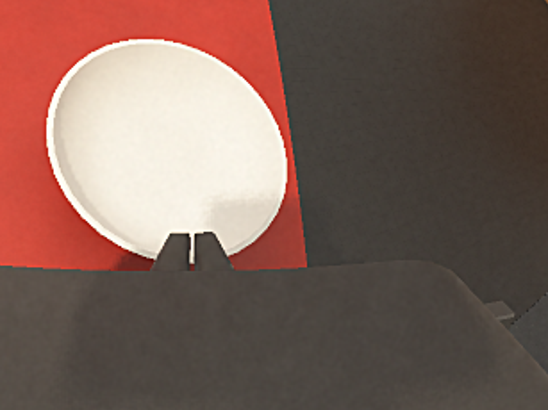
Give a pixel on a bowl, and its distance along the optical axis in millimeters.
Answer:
(165, 147), 260 millimeters

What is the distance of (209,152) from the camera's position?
0.27 m

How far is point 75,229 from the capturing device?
0.726 feet

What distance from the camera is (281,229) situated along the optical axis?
0.930 ft

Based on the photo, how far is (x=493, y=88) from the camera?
0.51m

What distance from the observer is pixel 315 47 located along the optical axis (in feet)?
1.21

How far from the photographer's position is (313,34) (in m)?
0.37

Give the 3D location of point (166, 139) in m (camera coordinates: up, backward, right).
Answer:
(0.036, -0.262, -0.060)

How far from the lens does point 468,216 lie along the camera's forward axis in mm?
383

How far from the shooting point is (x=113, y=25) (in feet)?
0.91
